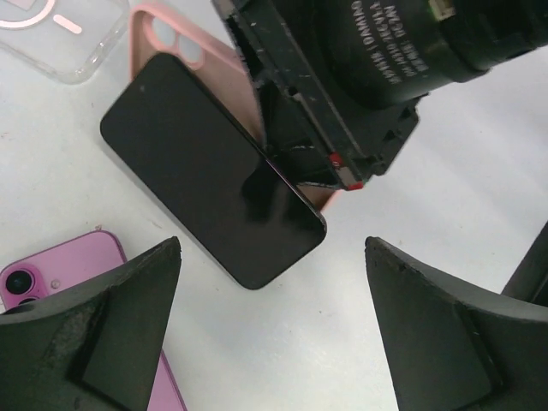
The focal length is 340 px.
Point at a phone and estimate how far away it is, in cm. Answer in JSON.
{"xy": [168, 128], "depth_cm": 19.7}
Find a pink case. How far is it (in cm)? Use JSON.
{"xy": [219, 68], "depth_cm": 17.8}
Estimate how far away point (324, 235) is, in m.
0.197
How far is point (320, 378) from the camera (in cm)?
22.3
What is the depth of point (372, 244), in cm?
14.3
